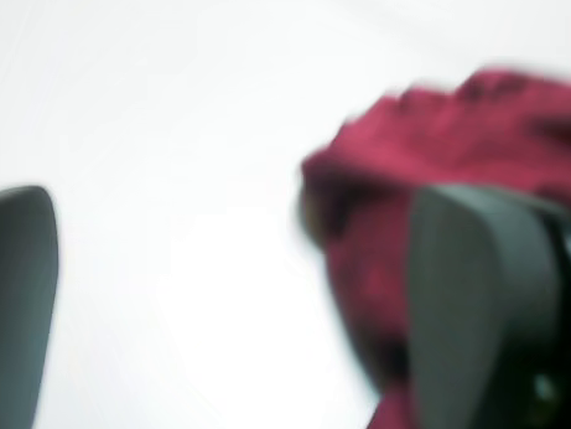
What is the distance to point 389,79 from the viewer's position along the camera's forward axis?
33.6 cm

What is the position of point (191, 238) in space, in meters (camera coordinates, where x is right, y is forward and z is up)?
(-0.039, 0.276, -0.010)

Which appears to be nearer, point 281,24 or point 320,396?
point 320,396

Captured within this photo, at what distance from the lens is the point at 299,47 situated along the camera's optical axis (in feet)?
1.138

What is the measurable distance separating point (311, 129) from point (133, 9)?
4.95 inches

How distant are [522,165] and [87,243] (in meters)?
0.186

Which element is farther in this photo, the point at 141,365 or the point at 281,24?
the point at 281,24

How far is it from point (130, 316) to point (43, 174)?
8.5 centimetres

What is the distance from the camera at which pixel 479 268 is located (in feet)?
0.270

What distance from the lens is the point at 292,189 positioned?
11.53 inches

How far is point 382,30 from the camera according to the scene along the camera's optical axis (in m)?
0.358

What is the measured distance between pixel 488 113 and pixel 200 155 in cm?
13.1

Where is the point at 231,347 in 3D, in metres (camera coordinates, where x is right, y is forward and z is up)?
(-0.021, 0.248, -0.050)

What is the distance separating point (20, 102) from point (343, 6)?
0.568 ft

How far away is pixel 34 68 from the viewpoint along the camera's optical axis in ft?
1.098

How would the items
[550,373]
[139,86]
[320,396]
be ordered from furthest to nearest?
[139,86], [320,396], [550,373]

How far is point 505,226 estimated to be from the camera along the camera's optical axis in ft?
0.262

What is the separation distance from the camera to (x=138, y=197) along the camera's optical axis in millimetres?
288

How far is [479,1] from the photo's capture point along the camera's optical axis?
0.374 m

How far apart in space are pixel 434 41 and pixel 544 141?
8.4cm

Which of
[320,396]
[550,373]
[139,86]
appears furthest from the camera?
[139,86]

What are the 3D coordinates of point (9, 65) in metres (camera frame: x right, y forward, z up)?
(-0.139, 0.336, 0.074)
